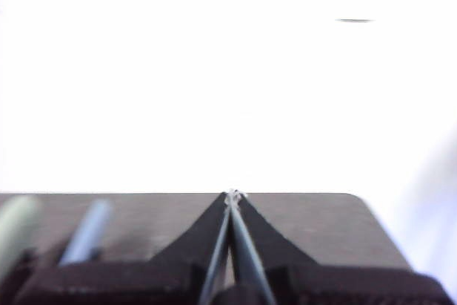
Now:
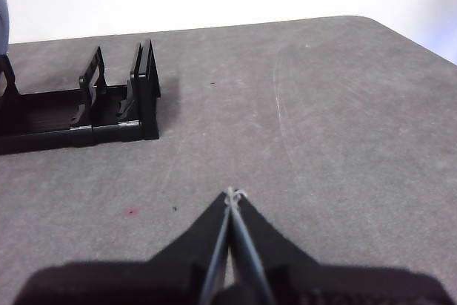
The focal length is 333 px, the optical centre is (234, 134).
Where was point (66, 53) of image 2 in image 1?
[137, 211]
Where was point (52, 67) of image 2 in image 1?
[127, 227]
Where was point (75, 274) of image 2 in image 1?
on the gripper
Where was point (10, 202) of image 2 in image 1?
out of view
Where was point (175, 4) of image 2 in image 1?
[221, 174]
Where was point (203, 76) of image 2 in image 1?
hidden
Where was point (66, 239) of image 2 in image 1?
out of view
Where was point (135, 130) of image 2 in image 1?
out of view
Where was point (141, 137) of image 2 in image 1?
out of view
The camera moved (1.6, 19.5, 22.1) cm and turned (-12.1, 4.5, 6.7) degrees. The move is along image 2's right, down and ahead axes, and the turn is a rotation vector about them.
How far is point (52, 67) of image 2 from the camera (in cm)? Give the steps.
Match in image 1: (127, 227)
Lens distortion: small
Without the rotation = (127, 227) rotated by (12.1, -4.5, -6.7) degrees = (110, 169)
Shift in y = 169 - 67 = 102 px
Pixels from centre = 169 - 134 = 35 px
Depth = (focal length × move down - pixels from centre × move ahead) / shift = (333 × 19.5 - 35 × 22.1) / 102 = (6493.5 - 773.5) / 102 = 5720 / 102 = 56.1 cm
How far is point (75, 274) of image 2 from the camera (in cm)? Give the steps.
Match in image 1: it moves with the camera, so can't triangulate
Depth by eye ≈ 5.5 cm
